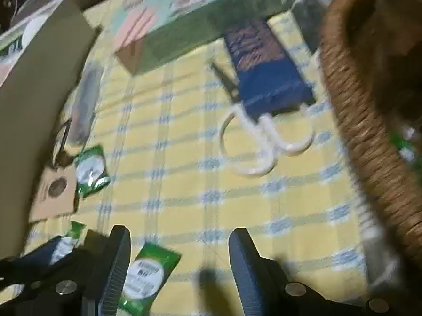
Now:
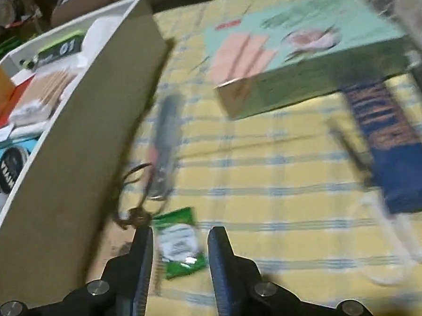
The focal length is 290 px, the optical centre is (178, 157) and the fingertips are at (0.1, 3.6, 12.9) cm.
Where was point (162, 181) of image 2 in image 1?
[81, 131]
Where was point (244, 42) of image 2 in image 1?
[141, 14]
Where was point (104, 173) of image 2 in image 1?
[41, 135]
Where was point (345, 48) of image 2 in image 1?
out of view
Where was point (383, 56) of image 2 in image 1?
out of view
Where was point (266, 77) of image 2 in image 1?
[152, 36]
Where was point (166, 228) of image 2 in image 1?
[82, 162]
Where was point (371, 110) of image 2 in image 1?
[243, 43]
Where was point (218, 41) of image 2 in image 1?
[123, 18]
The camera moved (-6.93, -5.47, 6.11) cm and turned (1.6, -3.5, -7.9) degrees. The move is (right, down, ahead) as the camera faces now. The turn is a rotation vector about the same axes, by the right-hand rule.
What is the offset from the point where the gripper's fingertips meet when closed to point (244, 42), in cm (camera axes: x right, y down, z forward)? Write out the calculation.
Match in image 1: (141, 14)
Lens distortion: too large to triangulate
Depth by eye ≈ 27.5 cm
Right of the camera ≈ 6.8 cm
Down from the camera ≈ -11.8 cm
Offset = (right, down, depth) - fingertips = (6.8, -11.8, 27.5) - (0.1, 3.6, 12.9) = (6.7, -15.4, 14.6) cm
Between the fingers? no
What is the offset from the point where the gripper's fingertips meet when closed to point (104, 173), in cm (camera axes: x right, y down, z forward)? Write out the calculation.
Match in image 1: (41, 135)
Lens distortion: too large to triangulate
Depth by eye ≈ 26.1 cm
Right of the camera = (x - centre x) × depth / focal length = (104 - 178) × 26.1 / 290 = -6.7 cm
Down from the camera = (y - centre y) × depth / focal length = (173 - 157) × 26.1 / 290 = 1.4 cm
Offset = (right, down, depth) - fingertips = (-6.7, 1.4, 26.1) - (0.1, 3.6, 12.9) = (-6.8, -2.2, 13.2) cm
Between the fingers? no
